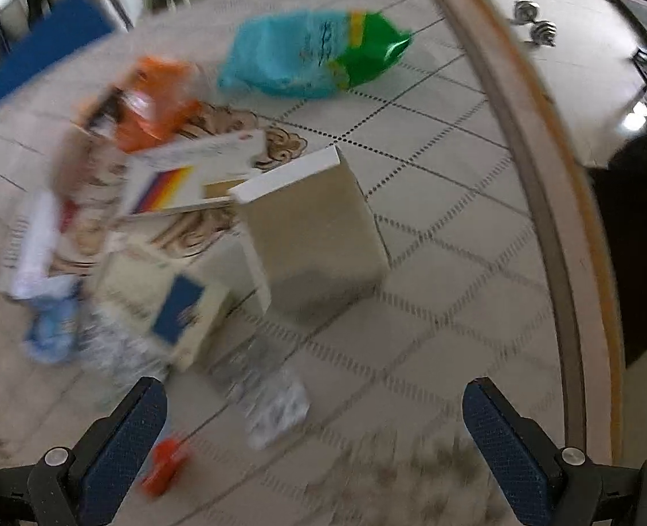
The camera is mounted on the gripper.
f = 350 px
How far back from the lens is the surface at (286,474)? Give it in metres. Answer in JSON.
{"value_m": 0.233}

How far back from the lens is the surface at (94,507)? Give it in metres. Answer in JSON.
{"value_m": 0.057}

How far back from the lens is the surface at (130,113)? Give it in metres. Answer in JSON.
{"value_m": 0.293}

How far back from the lens is the surface at (532,378)? Give it in metres. Answer in JSON.
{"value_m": 0.226}

